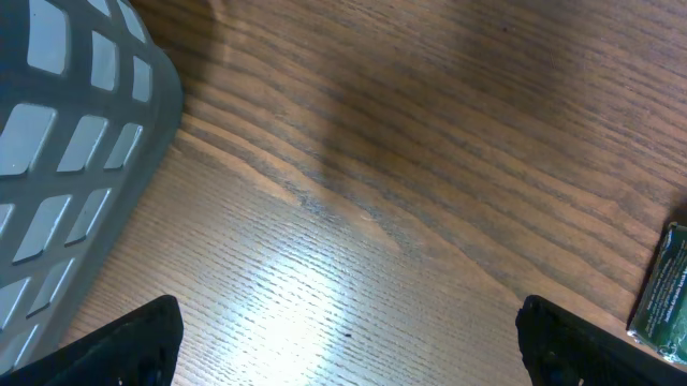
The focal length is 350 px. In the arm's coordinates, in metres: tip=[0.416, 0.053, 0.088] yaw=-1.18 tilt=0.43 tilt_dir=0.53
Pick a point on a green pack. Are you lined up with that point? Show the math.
Green pack: pixel (657, 330)
Going straight down, the gripper lands at: (356, 249)
Error right in the image ≈ 0.150 m
Error up in the image ≈ -0.034 m
Image right, in the arm's axes = (cos(yaw), sin(yaw)) = (cos(-1.18), sin(-1.18)) = (0.381, -0.925)
Image up, in the arm's axes = (-sin(yaw), cos(yaw)) = (0.925, 0.381)
Move = error right × image right + error up × image up = 0.150 × (0.381, -0.925) + (-0.034) × (0.925, 0.381) = (0.026, -0.152) m
New position = tip + move = (0.416, 0.053) + (0.026, -0.152) = (0.442, -0.099) m
Length of the move = √(0.026² + (-0.152)²) = 0.154 m
Lined up (within 0.02 m)? 0.154 ≥ 0.02, so no
